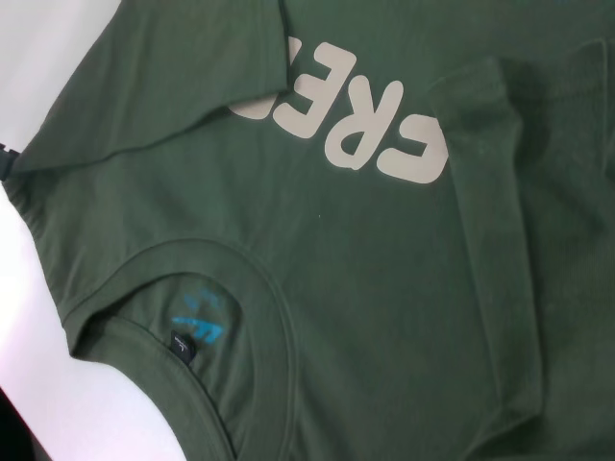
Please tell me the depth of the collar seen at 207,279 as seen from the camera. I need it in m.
0.331
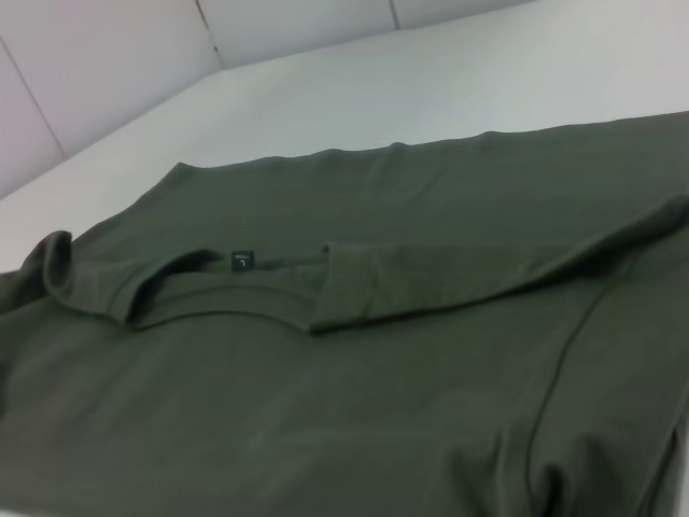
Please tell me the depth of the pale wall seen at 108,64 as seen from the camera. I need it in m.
1.057
